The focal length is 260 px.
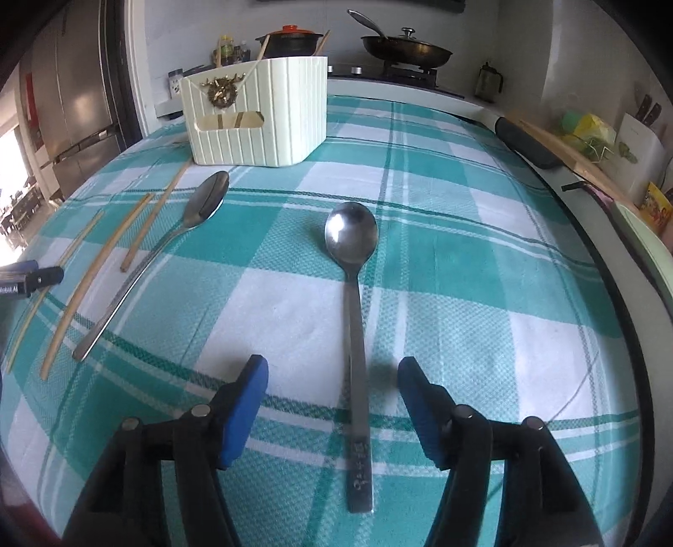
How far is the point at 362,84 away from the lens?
51.4cm

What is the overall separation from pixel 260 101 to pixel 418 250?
209 mm

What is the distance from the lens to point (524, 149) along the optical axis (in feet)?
1.069

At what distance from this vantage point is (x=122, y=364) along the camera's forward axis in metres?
0.114

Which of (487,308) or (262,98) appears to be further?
(262,98)

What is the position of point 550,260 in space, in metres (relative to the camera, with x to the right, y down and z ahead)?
(0.208, -0.029, 0.180)

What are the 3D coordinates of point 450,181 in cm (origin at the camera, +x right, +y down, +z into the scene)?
(13.5, -12.5, 25.4)

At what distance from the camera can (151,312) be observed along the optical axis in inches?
5.46

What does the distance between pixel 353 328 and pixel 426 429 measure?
0.070m

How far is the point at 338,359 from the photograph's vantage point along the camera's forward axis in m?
0.128

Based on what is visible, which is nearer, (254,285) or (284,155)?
(254,285)

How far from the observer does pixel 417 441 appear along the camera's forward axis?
100mm

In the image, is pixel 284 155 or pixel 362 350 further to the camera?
pixel 284 155

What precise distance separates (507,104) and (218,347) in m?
1.172

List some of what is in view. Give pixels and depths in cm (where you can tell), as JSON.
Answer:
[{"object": "cream utensil holder", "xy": [261, 114], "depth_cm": 21.2}, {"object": "cutting board", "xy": [581, 156]}, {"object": "pan", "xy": [404, 46]}]

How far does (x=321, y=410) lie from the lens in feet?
0.364

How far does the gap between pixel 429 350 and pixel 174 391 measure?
0.138m

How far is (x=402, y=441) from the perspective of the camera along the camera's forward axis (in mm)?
101
